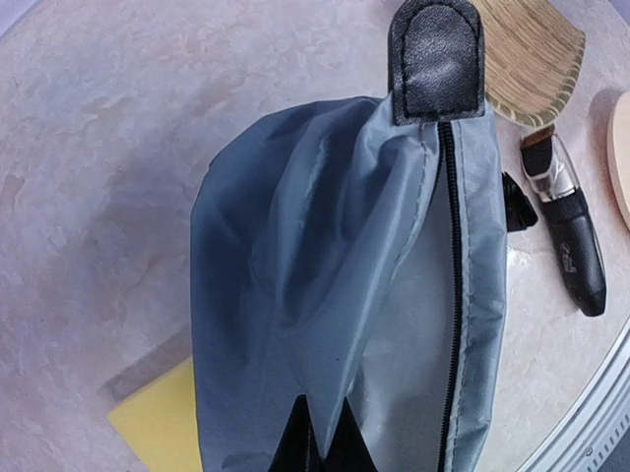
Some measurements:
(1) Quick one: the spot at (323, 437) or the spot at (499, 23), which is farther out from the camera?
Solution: The spot at (499, 23).
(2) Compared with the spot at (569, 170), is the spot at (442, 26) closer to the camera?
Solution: Yes.
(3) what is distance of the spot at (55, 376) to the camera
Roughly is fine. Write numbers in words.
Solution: Nine inches.
